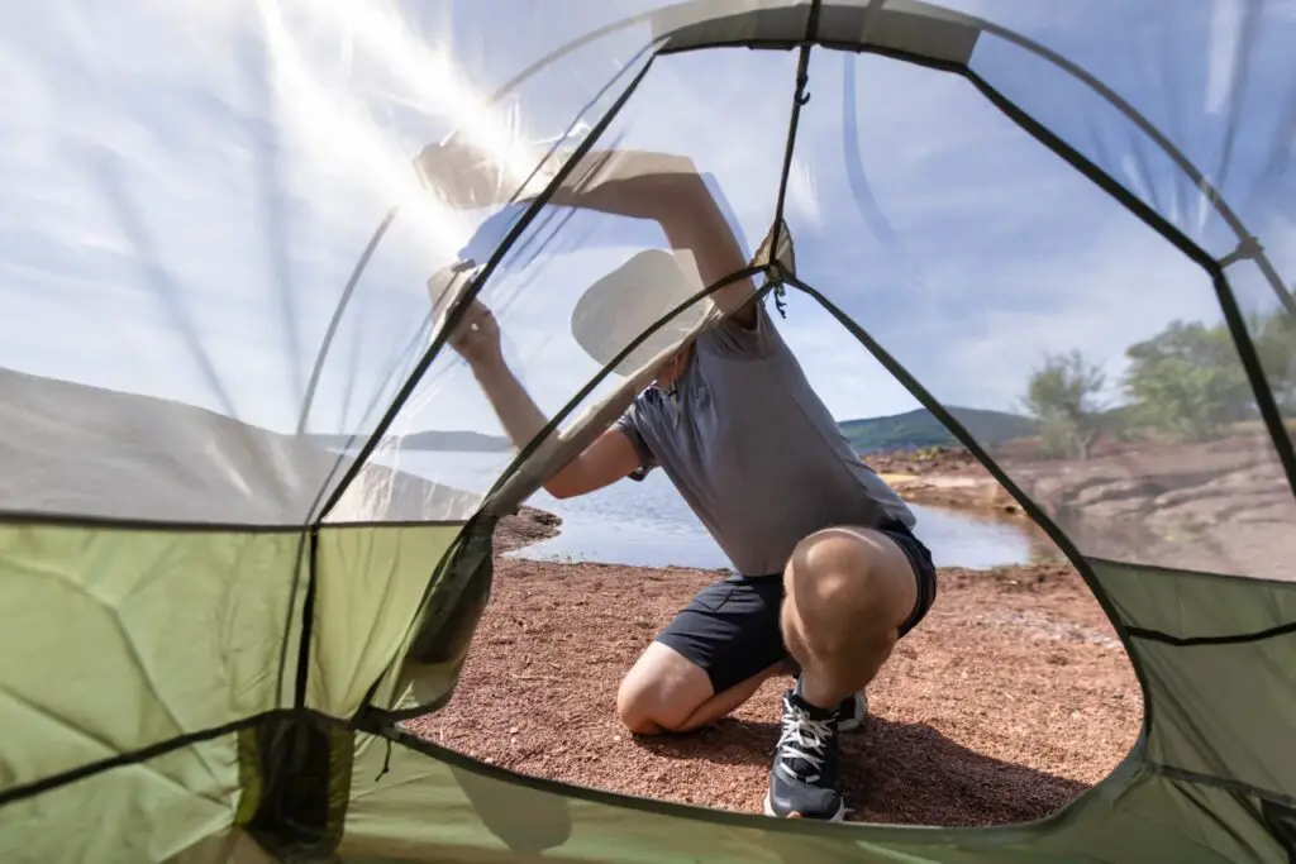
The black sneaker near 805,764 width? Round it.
~0.1 metres.
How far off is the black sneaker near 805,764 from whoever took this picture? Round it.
~2.1 metres.
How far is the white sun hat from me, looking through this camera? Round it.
~2.3 metres.
